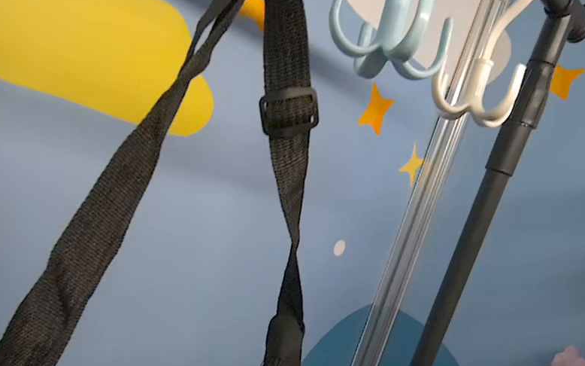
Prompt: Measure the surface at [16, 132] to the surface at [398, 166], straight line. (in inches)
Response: roughly 22.7 inches

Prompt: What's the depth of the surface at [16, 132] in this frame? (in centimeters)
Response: roughly 44.9 centimeters

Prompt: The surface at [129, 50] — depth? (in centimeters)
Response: roughly 50.6 centimeters

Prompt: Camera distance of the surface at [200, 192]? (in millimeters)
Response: roughly 599 millimeters

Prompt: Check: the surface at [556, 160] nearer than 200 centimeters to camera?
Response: yes

